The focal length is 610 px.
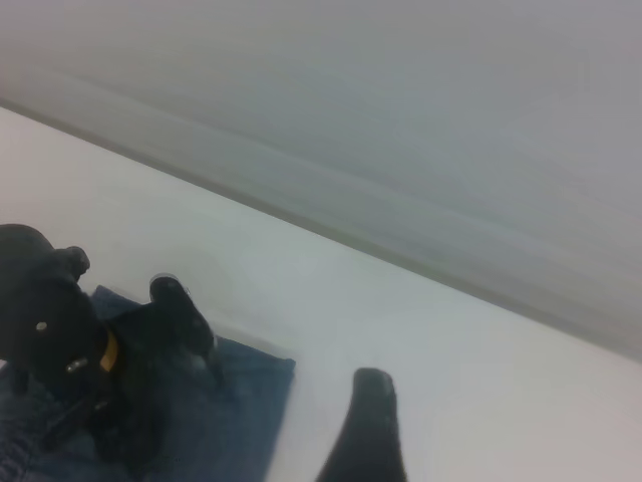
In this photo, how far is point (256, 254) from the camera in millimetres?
687

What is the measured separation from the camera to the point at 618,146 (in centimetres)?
52.8

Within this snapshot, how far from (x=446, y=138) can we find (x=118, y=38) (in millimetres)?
367

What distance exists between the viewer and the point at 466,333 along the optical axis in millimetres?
655

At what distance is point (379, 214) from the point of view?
740mm

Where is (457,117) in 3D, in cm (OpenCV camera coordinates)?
(13.2, -12.1, 57.2)

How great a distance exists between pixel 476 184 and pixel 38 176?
499mm

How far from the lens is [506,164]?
597mm

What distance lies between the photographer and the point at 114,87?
2.426 ft

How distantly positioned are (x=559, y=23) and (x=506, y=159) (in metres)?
0.16

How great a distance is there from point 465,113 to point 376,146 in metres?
0.11

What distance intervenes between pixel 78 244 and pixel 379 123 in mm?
354

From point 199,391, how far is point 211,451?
0.06m

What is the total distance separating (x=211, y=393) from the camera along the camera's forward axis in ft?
1.91

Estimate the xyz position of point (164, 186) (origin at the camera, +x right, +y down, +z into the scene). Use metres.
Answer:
(-0.180, -0.072, 0.725)

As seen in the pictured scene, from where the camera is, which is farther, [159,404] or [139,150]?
[139,150]

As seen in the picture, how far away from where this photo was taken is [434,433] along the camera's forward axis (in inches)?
23.63

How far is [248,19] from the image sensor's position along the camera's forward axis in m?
0.57

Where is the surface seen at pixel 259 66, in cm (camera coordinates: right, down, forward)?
(-5.7, -18.2, 61.8)
